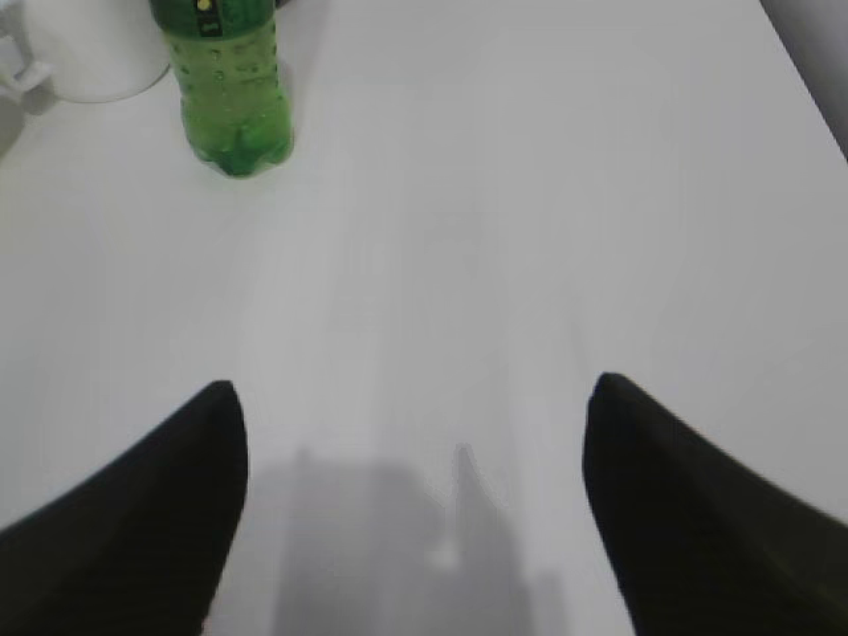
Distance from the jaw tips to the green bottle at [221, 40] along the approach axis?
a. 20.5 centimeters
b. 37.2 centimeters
a
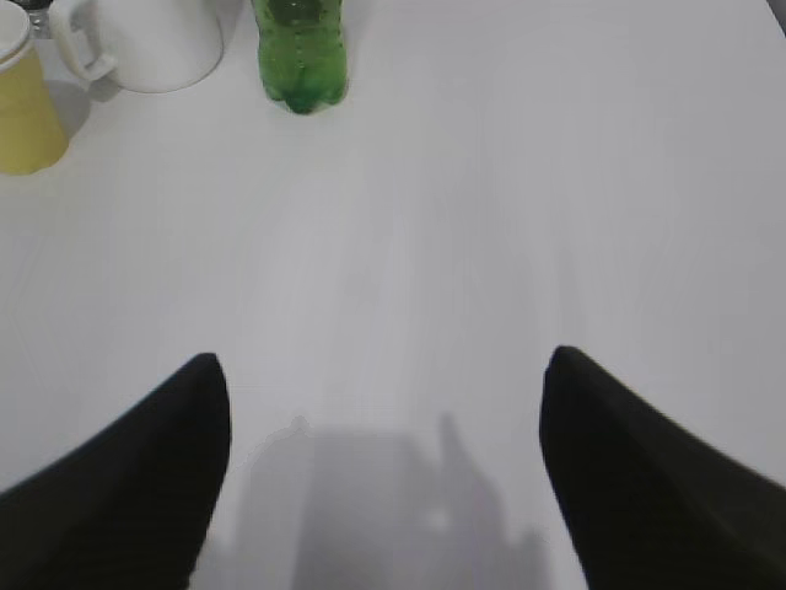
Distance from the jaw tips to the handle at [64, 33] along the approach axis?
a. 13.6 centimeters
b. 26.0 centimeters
b
